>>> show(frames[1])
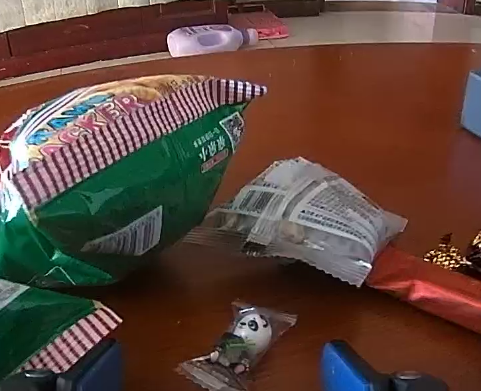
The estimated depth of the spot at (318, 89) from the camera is 38.6 cm.
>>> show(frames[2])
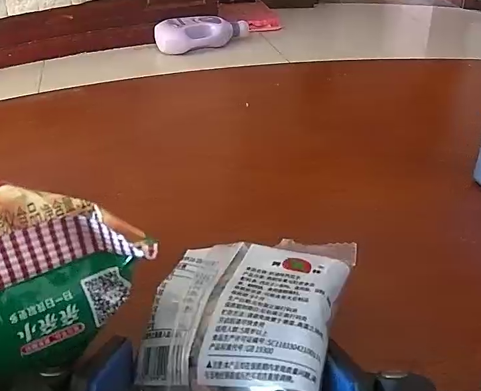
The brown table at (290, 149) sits 29.8 cm from the camera.
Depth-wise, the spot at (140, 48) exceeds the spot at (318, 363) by 163.9 cm.
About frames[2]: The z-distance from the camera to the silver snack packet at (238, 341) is 13.2 cm.
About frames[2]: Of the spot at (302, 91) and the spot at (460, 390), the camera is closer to the spot at (460, 390).
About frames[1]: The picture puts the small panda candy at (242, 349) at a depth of 17.0 cm.
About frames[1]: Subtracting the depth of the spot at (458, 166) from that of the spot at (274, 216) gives -10.4 cm.
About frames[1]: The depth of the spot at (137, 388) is 16.8 cm.
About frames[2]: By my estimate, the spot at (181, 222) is 24.3 cm from the camera.
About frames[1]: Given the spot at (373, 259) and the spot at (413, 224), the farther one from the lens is the spot at (413, 224).
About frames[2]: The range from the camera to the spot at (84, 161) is 28.8 cm.
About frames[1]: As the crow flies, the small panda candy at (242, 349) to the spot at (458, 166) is 19.8 cm.
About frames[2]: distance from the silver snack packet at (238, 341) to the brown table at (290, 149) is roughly 18.2 cm
